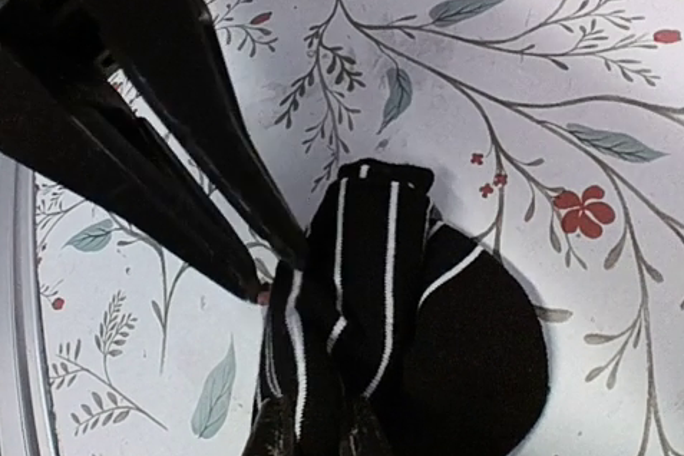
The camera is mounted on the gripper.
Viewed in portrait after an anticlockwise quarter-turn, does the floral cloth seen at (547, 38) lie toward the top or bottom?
Top
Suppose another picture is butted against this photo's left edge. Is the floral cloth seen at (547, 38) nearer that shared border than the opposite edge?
No
